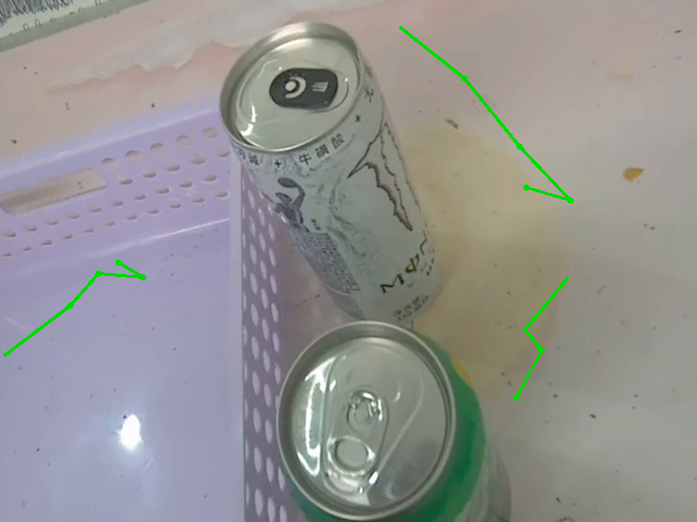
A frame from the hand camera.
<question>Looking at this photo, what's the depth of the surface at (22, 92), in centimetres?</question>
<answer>The surface at (22, 92) appears at a camera distance of 51.5 cm.</answer>
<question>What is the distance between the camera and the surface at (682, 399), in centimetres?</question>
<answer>The camera is separated from the surface at (682, 399) by 29.7 cm.</answer>
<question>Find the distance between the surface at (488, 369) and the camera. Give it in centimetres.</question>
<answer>The surface at (488, 369) sits 32.3 cm from the camera.</answer>
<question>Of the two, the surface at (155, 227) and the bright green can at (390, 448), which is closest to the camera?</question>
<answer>Between the surface at (155, 227) and the bright green can at (390, 448), the lens is nearest to the bright green can at (390, 448).</answer>
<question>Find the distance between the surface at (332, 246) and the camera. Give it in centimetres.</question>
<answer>The range from the camera to the surface at (332, 246) is 26.9 cm.</answer>
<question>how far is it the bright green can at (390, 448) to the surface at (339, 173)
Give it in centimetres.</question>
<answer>The distance of the bright green can at (390, 448) from the surface at (339, 173) is about 8.5 cm.</answer>
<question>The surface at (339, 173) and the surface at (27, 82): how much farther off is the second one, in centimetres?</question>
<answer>Taking the surface at (339, 173) as the reference, the surface at (27, 82) is farther away by 28.7 cm.</answer>
